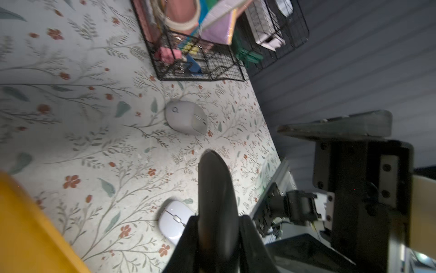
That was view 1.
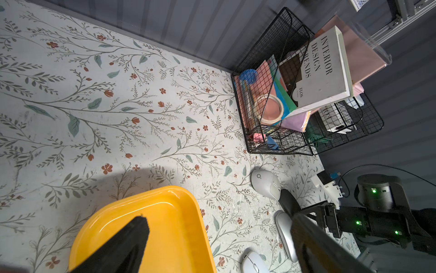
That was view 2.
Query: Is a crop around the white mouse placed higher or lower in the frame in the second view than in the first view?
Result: lower
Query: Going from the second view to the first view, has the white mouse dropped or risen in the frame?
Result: risen
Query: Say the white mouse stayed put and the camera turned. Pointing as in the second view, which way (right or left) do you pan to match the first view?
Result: right
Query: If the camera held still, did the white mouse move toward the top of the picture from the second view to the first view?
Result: yes
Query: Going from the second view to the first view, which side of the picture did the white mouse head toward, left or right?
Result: left
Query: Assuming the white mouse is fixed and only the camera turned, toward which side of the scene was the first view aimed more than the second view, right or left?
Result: right
